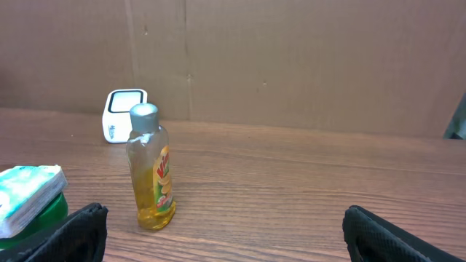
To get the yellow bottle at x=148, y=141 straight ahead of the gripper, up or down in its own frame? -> down
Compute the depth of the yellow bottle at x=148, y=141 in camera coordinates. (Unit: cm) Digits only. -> 27.1
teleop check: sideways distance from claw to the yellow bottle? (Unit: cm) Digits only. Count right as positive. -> -9.6
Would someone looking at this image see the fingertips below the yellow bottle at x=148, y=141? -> yes
